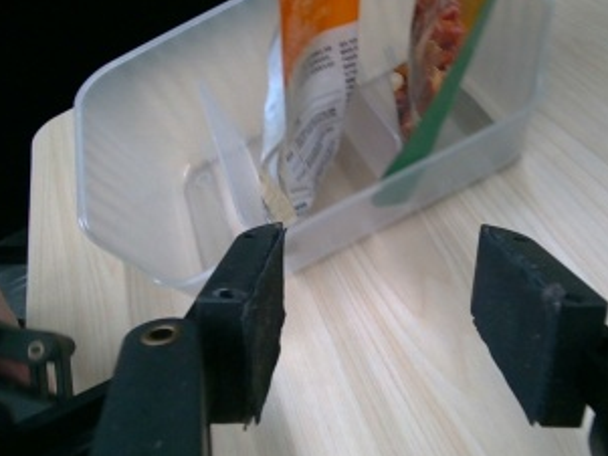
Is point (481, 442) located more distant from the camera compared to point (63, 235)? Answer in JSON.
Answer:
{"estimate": false}
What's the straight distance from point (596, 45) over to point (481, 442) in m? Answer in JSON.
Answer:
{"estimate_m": 0.266}
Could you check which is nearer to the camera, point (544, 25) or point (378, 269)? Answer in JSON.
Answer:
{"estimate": "point (544, 25)"}
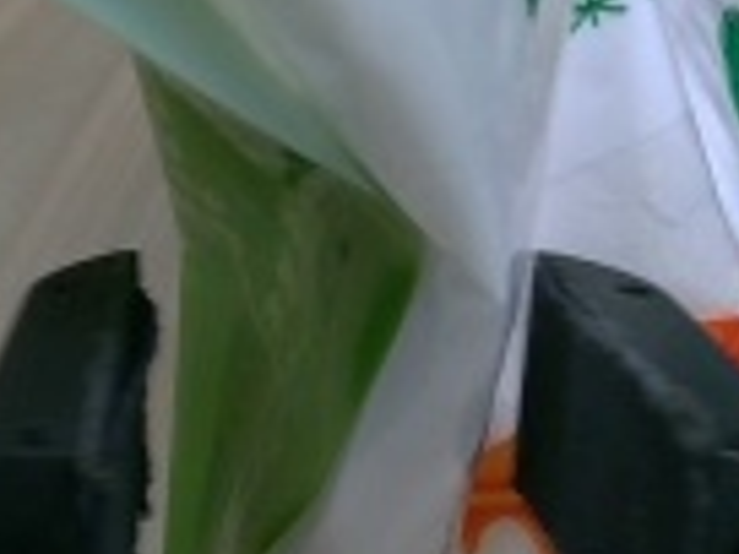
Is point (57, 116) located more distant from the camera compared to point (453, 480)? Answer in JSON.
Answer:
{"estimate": true}
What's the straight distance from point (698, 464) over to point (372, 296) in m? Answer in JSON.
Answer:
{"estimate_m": 0.025}
